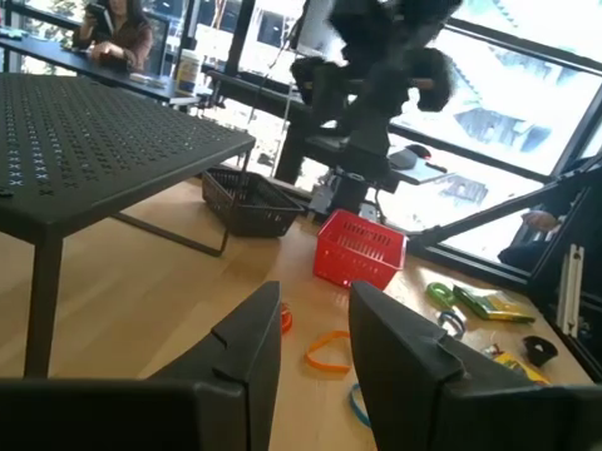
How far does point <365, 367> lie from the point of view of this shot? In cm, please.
9.1
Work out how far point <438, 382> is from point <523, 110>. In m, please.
3.232
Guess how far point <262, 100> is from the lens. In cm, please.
130.1
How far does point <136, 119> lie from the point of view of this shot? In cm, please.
36.2
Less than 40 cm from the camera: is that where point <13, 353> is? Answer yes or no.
yes
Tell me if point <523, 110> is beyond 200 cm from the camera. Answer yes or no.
yes
